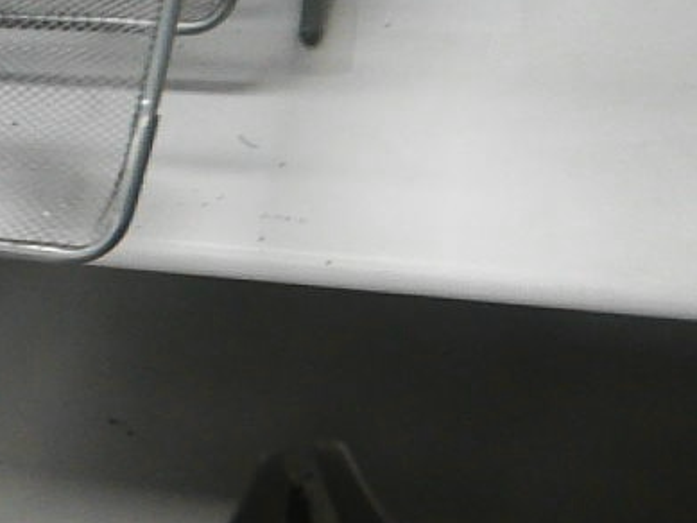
Q1. Where along the depth axis is the spot at pixel [269, 344], counting from the camera, in inches?
A1. ~44.8 inches.

Q2. Where along the depth axis is the spot at pixel [172, 500], counting from the camera, in inches?
A2. ~43.2 inches.

Q3. Where along the depth axis is the spot at pixel [559, 106], counting from the camera, in inches?
A3. ~15.3 inches.

